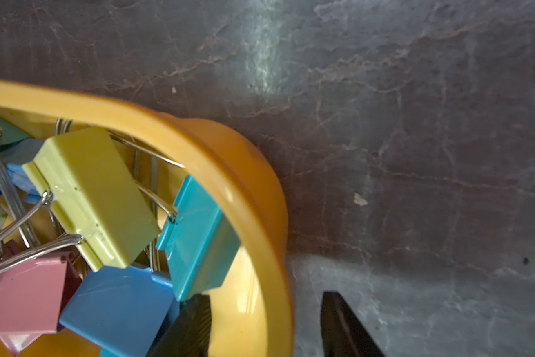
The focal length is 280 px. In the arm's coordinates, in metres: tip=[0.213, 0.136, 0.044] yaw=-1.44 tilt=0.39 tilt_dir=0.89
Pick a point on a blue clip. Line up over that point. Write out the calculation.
Blue clip: pixel (200, 241)
Going straight down, the gripper lands at: (285, 256)
Offset right in the image ≈ -0.026 m
Offset up in the image ≈ 0.019 m
Image right, in the arm's axes = (cos(yaw), sin(yaw)) = (cos(-1.44), sin(-1.44)) = (0.130, -0.991)
Image up, in the arm's axes = (-sin(yaw), cos(yaw)) = (0.991, 0.130)
Move = offset right · image right + offset up · image up = -0.026 · (0.130, -0.991) + 0.019 · (0.991, 0.130) = (0.015, 0.028) m
New position = tip + move = (0.213, 0.136) + (0.015, 0.028) = (0.228, 0.164) m
Distance to move = √(0.015² + 0.028²) = 0.032 m
Already lined up (within 0.02 m)? 0.032 ≥ 0.02, so no
